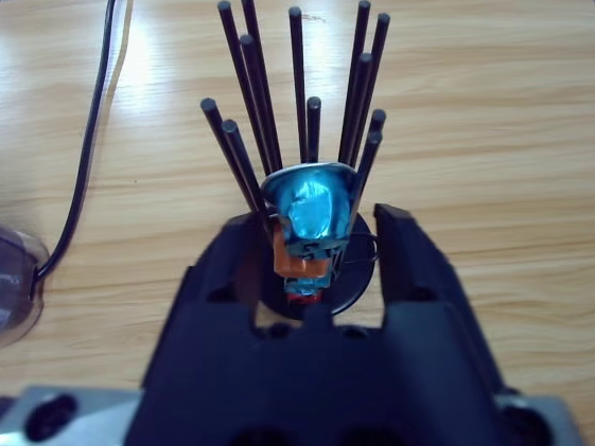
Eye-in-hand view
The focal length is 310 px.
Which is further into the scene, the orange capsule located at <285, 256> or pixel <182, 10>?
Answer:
Pixel <182, 10>
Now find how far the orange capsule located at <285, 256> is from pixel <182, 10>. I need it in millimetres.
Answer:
About 386 millimetres
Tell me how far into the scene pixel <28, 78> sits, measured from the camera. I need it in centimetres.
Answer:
About 34.7 centimetres
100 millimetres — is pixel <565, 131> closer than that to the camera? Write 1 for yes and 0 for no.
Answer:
0
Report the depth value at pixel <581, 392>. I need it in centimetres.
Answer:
About 22.5 centimetres
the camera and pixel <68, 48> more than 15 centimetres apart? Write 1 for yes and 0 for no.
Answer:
1
